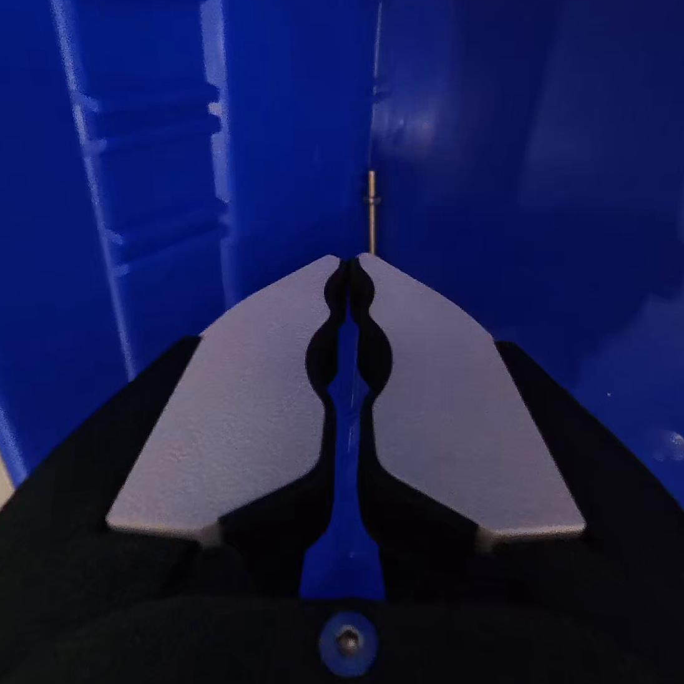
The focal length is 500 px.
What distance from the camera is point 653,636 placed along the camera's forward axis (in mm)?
57

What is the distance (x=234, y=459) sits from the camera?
0.075 metres

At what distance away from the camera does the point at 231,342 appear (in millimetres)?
95

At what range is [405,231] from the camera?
0.470 ft

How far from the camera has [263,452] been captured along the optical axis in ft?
0.249

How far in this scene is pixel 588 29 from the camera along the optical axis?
9.5cm

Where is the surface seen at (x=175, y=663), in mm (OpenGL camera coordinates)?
(-16, -30, -52)

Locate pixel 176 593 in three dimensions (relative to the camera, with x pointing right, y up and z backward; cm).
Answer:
(-1.9, -2.8, -6.2)

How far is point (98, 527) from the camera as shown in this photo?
0.067 m

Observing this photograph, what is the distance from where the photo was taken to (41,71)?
73 mm

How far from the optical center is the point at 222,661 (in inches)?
2.04
